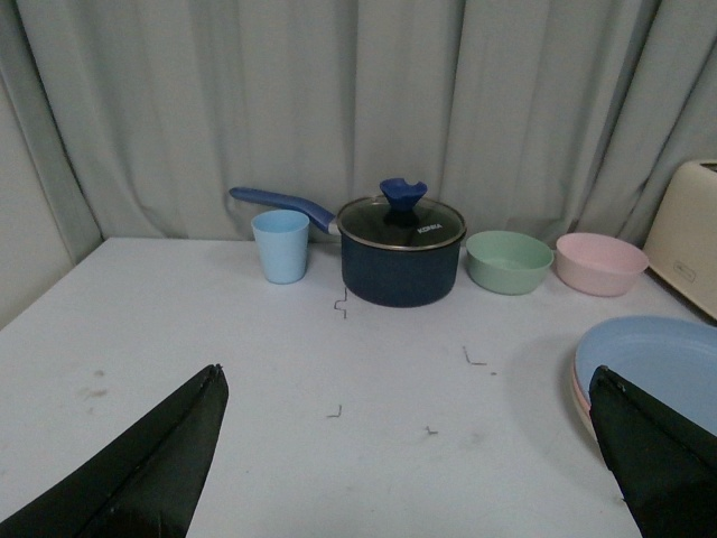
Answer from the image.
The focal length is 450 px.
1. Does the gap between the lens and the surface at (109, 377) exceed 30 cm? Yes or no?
yes
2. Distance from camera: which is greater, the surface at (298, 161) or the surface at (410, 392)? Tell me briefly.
The surface at (298, 161), I'd say.
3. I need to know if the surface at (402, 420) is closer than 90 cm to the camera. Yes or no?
yes
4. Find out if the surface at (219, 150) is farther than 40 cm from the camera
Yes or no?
yes
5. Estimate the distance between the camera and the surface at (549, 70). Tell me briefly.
55.9 cm or so.
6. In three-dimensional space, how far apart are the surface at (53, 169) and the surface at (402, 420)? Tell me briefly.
About 56.8 cm, straight-line.
